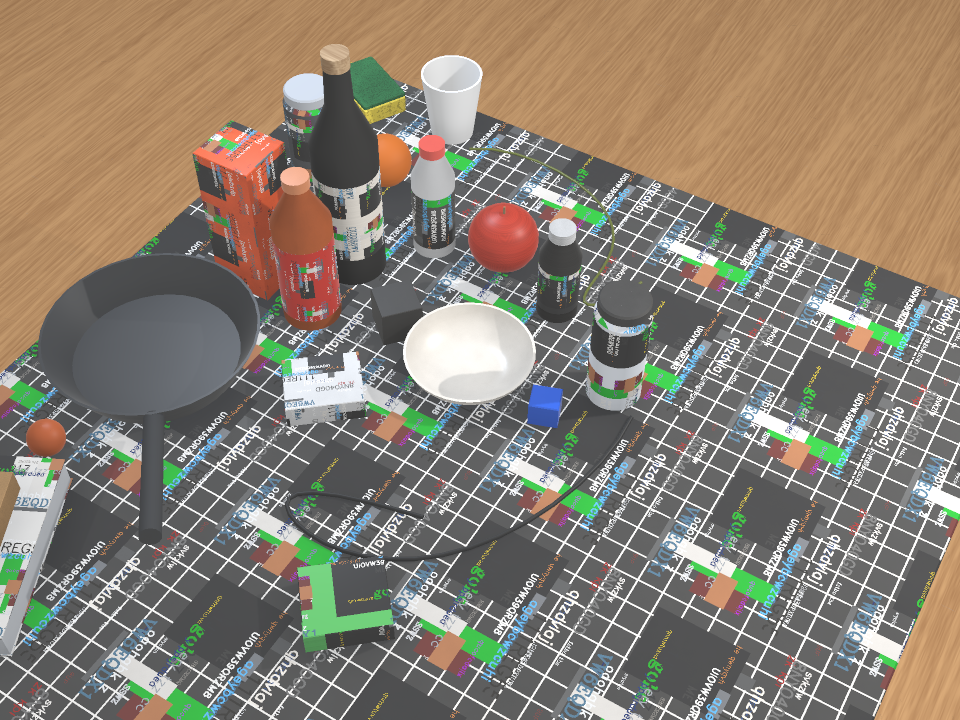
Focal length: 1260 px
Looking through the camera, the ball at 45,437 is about 1.30 metres away.
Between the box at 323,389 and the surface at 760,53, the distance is 2.20 metres.
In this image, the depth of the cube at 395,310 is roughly 1.40 metres.
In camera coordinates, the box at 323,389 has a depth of 1.35 metres.
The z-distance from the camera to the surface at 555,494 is 1.30 metres.
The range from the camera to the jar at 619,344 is 1.28 metres.
